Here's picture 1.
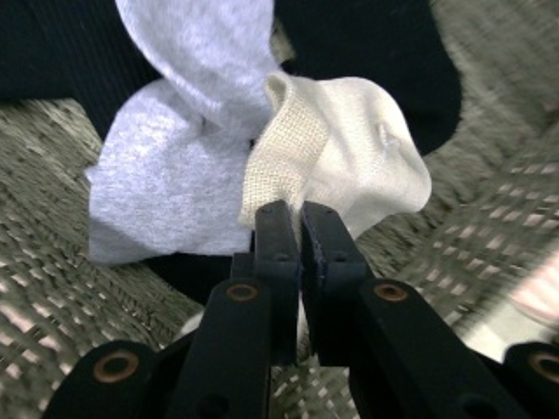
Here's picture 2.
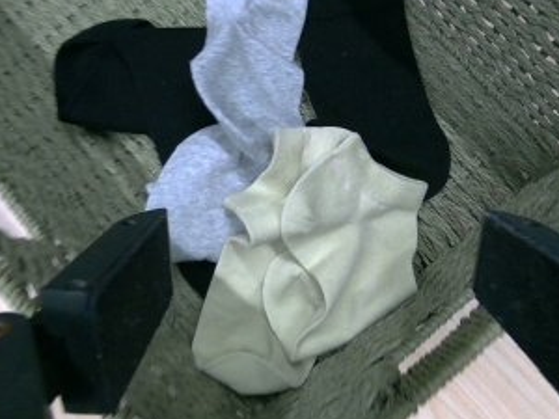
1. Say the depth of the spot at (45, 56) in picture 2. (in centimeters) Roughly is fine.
28
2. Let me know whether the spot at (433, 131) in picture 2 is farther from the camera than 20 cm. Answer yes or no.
yes
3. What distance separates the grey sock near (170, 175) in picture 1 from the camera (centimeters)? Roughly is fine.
16
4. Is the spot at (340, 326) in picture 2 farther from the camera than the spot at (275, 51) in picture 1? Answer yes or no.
yes
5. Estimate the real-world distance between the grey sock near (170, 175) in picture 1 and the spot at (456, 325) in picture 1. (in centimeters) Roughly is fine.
13
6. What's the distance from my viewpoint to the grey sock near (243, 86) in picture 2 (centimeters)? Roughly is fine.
24
